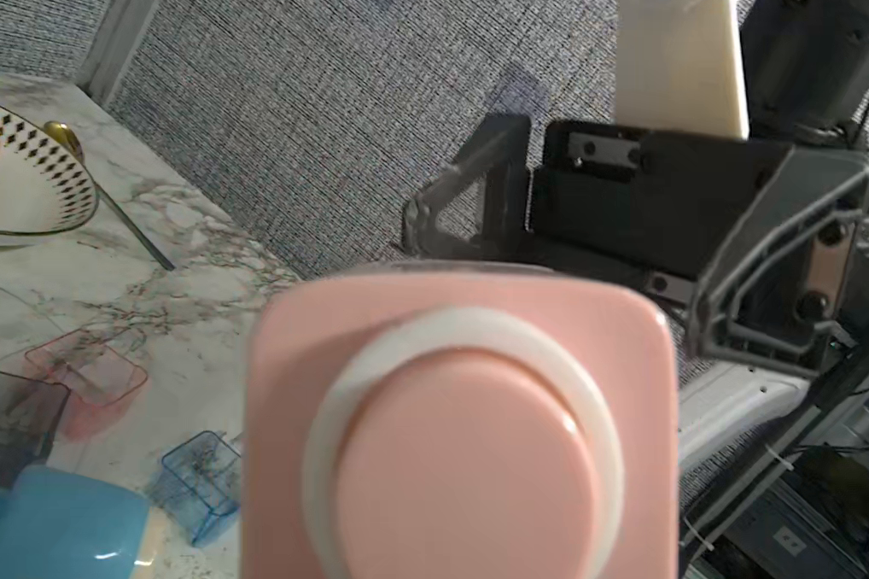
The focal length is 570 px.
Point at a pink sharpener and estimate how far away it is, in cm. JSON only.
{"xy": [462, 419], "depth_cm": 6.7}
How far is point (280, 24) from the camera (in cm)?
75.1
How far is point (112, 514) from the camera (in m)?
0.25
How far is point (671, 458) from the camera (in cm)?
7.5
